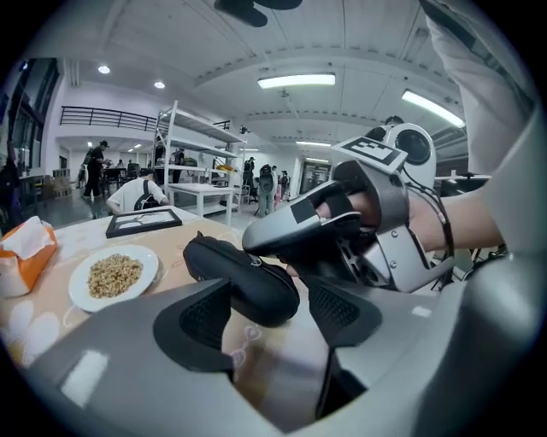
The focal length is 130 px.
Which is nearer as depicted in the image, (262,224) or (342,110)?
(262,224)

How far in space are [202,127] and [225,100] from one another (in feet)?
4.051

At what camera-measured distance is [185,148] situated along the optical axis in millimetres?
1991

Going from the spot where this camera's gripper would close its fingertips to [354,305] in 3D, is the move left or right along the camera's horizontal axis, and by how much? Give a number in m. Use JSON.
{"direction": "right", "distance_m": 0.023}

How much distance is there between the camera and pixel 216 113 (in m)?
2.982

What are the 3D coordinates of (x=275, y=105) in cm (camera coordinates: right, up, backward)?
(16.8, 262.9, -252.7)

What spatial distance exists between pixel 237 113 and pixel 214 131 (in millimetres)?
1545

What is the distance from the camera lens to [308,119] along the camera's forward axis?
2.700m

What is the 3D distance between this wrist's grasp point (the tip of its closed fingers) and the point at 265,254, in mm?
25

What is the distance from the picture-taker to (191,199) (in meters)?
2.533

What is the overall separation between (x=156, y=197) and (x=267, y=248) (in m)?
1.406

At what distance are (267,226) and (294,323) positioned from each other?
0.394ft

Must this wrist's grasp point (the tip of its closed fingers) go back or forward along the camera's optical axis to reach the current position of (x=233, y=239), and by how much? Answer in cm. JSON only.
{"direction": "forward", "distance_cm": 19.4}

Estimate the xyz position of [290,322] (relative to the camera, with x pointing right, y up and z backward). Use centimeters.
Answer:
(2.5, -12.6, -12.5)

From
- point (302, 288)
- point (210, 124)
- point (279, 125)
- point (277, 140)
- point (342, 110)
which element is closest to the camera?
point (302, 288)

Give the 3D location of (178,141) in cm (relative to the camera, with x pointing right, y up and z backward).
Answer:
(-129.3, 106.1, -147.2)

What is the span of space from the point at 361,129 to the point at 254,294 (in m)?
3.956

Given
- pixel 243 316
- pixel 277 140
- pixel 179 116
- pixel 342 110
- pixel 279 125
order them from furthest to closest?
pixel 277 140 → pixel 279 125 → pixel 342 110 → pixel 179 116 → pixel 243 316

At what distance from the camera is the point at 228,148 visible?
3040 mm

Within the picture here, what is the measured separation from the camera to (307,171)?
465.3 centimetres

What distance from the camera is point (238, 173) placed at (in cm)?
307.3

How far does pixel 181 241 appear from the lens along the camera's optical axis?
248 mm

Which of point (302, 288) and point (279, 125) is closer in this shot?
point (302, 288)

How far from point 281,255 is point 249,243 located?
35 mm

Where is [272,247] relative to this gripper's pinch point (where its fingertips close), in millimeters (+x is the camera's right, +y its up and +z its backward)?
(-5, 23, -11)

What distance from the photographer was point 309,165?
4580 millimetres

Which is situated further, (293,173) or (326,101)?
(293,173)
